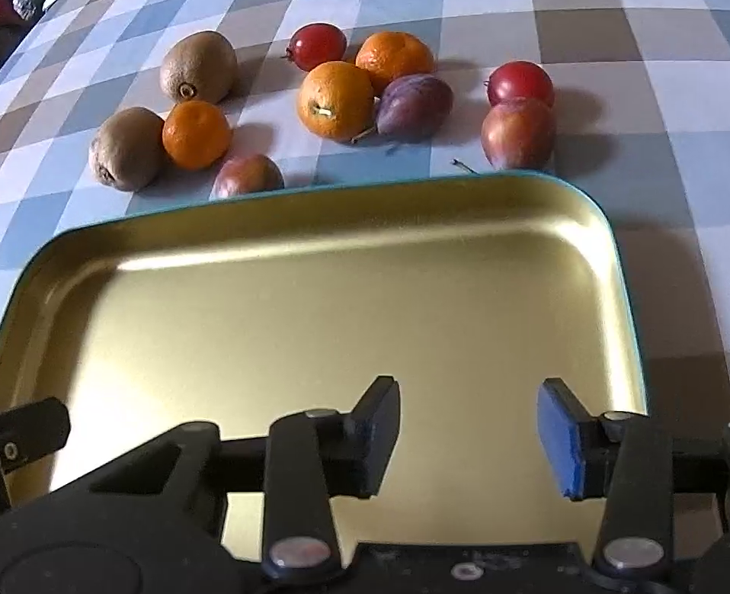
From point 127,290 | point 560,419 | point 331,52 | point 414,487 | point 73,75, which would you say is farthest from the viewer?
point 73,75

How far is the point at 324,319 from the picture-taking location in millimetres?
252

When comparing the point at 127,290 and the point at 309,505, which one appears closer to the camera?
the point at 309,505

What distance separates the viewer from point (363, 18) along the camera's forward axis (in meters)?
0.375

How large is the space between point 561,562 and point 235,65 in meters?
0.363

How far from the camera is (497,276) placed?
239 millimetres

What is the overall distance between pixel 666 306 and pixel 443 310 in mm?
95

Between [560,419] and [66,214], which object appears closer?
[560,419]

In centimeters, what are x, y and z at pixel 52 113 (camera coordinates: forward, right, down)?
(43.5, -28.7, -15.3)

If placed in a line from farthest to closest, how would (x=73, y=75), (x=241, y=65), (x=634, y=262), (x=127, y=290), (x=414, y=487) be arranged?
(x=73, y=75) → (x=241, y=65) → (x=127, y=290) → (x=634, y=262) → (x=414, y=487)

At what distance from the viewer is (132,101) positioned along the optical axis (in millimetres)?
399

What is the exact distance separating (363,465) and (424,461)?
0.118 meters

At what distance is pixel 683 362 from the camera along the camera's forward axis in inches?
7.83

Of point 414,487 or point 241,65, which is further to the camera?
point 241,65

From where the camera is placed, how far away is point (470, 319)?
23.3 centimetres

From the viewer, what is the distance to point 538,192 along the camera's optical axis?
22.4 cm

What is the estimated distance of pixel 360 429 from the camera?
10.5cm

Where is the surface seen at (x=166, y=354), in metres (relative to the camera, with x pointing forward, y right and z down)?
(0.266, -0.098, 0.029)

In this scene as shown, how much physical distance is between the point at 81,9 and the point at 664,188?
2.150 feet

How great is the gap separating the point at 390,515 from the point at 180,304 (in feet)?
0.485

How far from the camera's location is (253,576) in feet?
0.188

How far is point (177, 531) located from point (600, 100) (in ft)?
0.975

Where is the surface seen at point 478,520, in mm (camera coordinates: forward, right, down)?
(193, 38, 82)
